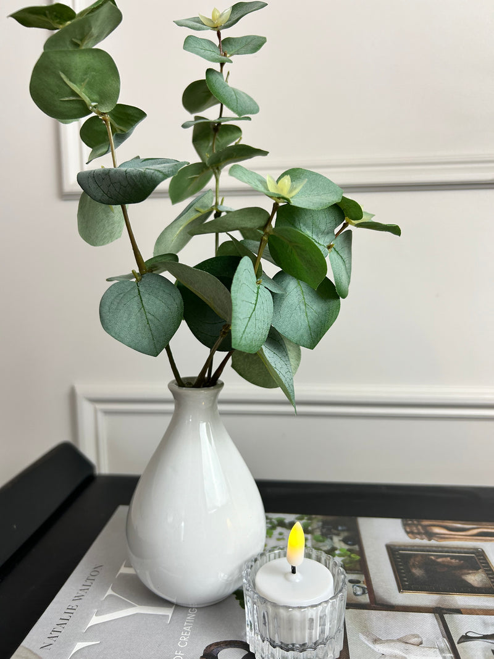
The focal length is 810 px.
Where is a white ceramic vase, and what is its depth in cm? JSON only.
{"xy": [196, 507], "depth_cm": 45.9}
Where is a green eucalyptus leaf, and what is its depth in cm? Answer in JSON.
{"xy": [127, 179], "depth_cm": 38.7}
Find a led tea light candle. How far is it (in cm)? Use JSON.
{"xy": [294, 576], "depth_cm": 44.5}
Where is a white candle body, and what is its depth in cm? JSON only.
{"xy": [294, 596], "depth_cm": 43.1}
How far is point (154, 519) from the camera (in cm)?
46.3
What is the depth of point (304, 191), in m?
0.407
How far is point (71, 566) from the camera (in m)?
0.535
